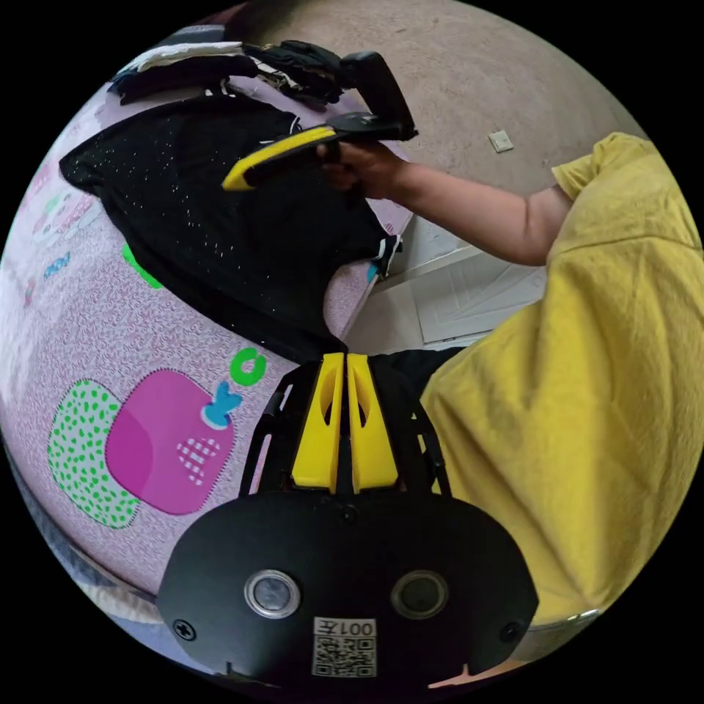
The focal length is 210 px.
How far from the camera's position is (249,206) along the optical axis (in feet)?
0.764

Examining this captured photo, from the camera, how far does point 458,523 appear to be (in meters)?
0.043

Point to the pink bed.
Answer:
(110, 352)

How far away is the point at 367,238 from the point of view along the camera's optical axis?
1.414 feet

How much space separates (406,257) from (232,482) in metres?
1.355

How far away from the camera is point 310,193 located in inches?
12.54

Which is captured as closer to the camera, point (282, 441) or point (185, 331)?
point (282, 441)

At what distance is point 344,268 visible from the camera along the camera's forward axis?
378 millimetres

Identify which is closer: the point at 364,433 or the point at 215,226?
the point at 364,433

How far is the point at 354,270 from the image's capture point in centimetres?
39.8

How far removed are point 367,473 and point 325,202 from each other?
45.9 cm

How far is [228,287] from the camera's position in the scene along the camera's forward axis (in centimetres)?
21.7

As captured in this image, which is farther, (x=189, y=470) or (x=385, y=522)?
(x=189, y=470)

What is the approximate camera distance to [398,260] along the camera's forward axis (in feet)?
4.039

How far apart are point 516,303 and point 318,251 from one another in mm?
2136

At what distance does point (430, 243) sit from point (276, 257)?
3.707 ft

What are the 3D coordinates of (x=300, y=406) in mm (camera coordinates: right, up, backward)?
(-24, -21, -86)

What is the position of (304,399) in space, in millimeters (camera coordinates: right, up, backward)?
(-23, -18, -89)
